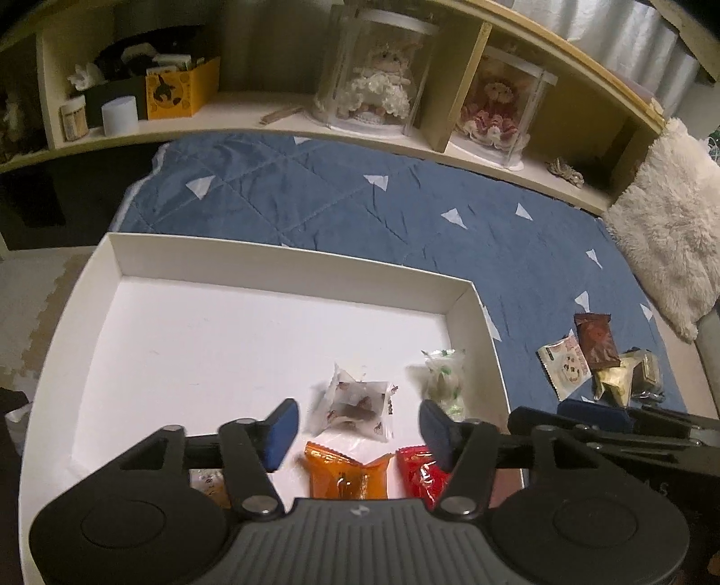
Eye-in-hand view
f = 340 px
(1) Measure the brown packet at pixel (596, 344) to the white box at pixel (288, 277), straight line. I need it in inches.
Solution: 14.5 in.
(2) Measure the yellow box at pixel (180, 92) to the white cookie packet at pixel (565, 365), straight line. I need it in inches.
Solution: 27.0 in.
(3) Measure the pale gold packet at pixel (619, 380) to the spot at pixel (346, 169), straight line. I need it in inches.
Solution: 17.2 in.
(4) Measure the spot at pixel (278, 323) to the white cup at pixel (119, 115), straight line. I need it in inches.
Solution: 19.2 in.
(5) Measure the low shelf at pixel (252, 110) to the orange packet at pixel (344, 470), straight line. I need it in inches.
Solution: 22.6 in.
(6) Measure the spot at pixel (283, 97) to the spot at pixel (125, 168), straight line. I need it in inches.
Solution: 13.1 in.
